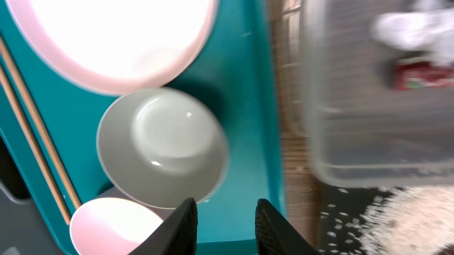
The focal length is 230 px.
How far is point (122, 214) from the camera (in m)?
0.284
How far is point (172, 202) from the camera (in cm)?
23.2
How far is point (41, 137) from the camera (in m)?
0.264
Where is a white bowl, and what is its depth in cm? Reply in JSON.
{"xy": [161, 142], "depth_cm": 24.9}
